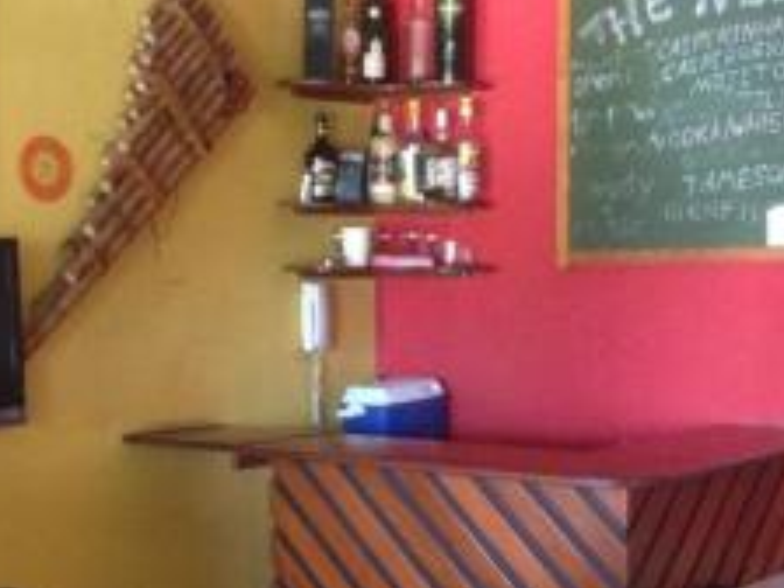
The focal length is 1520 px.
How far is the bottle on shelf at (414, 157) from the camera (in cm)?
449.6
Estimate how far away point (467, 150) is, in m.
4.430
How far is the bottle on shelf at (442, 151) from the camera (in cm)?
448.0
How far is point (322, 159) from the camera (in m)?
4.449
